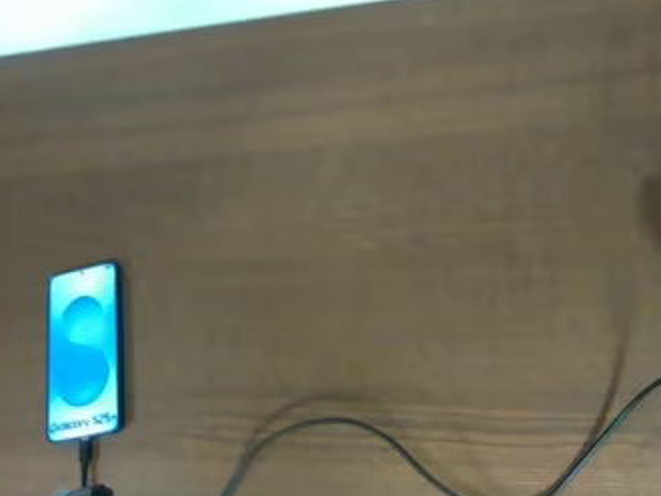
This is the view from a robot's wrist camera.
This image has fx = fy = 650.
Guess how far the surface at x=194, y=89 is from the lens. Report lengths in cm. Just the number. 69.4
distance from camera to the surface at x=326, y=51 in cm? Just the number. 65.6
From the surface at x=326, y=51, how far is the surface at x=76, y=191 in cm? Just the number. 28.8
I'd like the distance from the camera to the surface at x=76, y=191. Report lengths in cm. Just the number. 70.2
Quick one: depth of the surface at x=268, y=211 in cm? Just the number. 61.9
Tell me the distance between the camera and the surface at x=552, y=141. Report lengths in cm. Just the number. 54.6
